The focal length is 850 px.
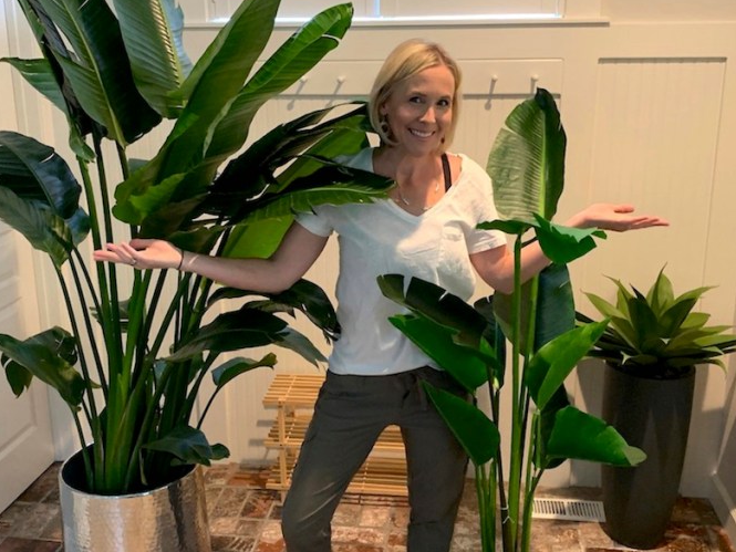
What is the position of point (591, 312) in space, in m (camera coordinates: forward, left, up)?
(2.87, -0.75, -0.12)

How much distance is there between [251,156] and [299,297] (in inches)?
14.8

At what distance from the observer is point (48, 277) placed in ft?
9.85

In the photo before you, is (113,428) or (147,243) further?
(113,428)

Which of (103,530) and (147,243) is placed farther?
(103,530)

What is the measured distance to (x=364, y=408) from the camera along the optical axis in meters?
1.87

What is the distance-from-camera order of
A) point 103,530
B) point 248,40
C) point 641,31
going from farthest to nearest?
point 641,31, point 103,530, point 248,40

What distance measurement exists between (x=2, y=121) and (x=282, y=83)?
145cm

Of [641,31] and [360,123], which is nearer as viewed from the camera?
[360,123]

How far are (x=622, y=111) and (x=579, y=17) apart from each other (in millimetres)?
321

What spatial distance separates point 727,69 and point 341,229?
1.50 m

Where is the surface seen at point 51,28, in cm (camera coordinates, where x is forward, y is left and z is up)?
(181, 68, 53)

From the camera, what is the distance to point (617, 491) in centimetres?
263

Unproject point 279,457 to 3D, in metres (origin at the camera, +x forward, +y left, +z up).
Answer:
(3.02, 0.32, -0.65)

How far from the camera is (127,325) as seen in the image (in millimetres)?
2045

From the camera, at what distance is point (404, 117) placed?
176 cm

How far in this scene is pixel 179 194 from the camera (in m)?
1.77

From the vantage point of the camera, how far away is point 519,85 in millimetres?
2709

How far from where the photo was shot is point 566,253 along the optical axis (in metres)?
1.54

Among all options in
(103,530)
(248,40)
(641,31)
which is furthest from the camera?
(641,31)

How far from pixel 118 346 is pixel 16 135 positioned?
1.80 feet

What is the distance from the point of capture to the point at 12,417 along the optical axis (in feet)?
9.44

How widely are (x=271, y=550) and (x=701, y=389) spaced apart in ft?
5.02
